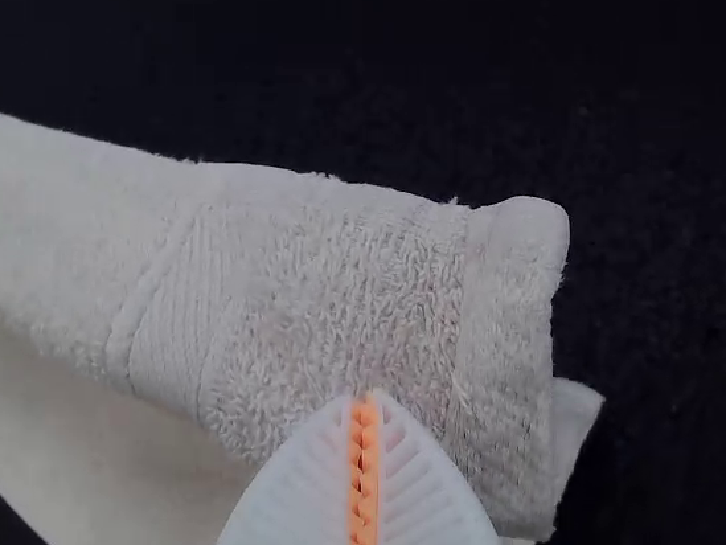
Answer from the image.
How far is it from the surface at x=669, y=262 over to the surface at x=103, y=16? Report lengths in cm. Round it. 32 cm
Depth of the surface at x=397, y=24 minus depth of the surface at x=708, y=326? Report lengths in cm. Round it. 9 cm
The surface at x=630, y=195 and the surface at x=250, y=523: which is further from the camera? the surface at x=630, y=195
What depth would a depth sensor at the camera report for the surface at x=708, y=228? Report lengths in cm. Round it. 21 cm
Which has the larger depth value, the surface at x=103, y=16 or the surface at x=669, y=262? the surface at x=103, y=16
